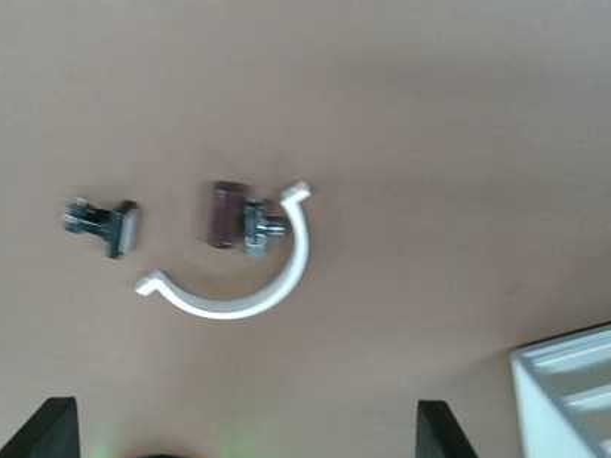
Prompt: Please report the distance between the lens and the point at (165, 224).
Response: 57 centimeters

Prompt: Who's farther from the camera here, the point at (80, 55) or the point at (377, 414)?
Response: The point at (377, 414)

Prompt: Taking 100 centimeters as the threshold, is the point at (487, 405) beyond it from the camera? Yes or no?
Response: No

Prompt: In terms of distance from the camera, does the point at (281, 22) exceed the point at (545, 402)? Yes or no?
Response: No

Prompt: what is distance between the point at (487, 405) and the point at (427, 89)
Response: 40 centimeters

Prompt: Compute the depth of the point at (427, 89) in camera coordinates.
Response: 54 centimeters

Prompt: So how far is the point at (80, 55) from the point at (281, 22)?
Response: 18 centimeters

